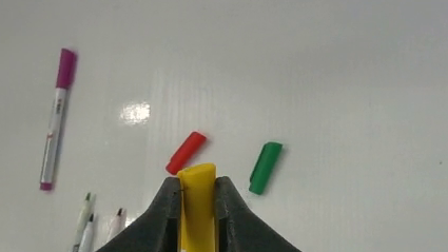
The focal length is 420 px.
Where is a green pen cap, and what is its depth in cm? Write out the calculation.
Position in the image: (271, 152)
Endpoints: (253, 192), (275, 142)
Apparent span = sqrt((275 - 253)^2 + (192 - 142)^2) = 55 px
True span: about 4.1 cm
Depth = focal length * true span / apparent span = 420 * 4.1 / 55 = 31.3 cm
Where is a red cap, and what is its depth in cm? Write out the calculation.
Position in the image: (196, 139)
Endpoints: (168, 171), (200, 134)
Apparent span = sqrt((200 - 168)^2 + (171 - 134)^2) = 49 px
True span: about 4.0 cm
Depth = focal length * true span / apparent span = 420 * 4.0 / 49 = 34.3 cm
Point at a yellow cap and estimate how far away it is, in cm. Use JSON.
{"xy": [198, 178], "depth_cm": 14.1}
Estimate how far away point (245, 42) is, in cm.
34.8
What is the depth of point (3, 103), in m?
0.44
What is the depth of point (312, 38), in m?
0.33
